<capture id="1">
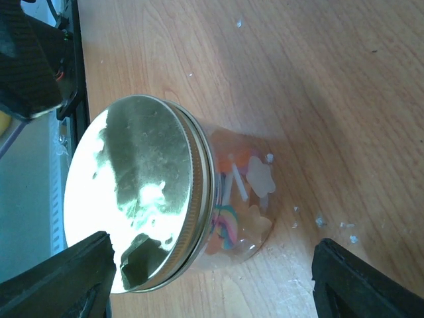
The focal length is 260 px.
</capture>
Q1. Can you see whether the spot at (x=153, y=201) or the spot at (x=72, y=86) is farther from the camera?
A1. The spot at (x=72, y=86)

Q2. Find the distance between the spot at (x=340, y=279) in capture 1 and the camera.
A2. 2.9 inches

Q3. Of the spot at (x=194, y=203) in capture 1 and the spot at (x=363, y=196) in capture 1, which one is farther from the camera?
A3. The spot at (x=363, y=196) in capture 1

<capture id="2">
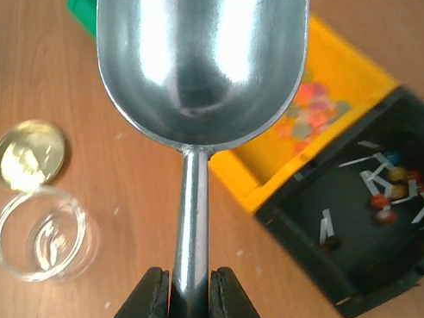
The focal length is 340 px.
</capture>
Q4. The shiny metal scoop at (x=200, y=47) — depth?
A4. 4.8 inches

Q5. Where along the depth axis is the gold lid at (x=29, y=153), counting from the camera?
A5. 15.1 inches

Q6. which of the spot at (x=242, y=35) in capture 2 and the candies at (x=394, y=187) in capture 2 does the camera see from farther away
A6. The candies at (x=394, y=187) in capture 2

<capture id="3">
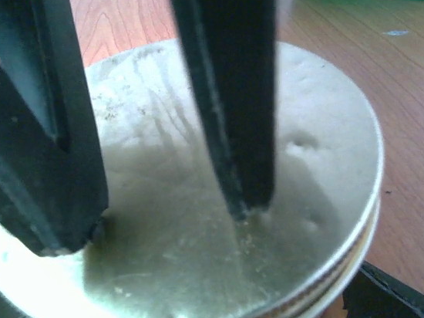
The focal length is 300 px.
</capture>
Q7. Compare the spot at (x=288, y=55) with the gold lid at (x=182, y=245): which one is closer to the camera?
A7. The gold lid at (x=182, y=245)

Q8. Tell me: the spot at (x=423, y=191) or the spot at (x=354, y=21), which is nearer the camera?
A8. The spot at (x=423, y=191)

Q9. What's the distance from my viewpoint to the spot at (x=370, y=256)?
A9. 4.2 inches

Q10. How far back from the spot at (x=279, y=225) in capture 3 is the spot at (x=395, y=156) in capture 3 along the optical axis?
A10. 3.4 inches

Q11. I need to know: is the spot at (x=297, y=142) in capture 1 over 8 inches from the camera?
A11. No

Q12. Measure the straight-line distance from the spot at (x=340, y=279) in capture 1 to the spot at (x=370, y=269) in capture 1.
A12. 0.3 inches

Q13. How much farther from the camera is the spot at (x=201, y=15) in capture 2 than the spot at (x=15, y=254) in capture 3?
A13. 3.1 inches

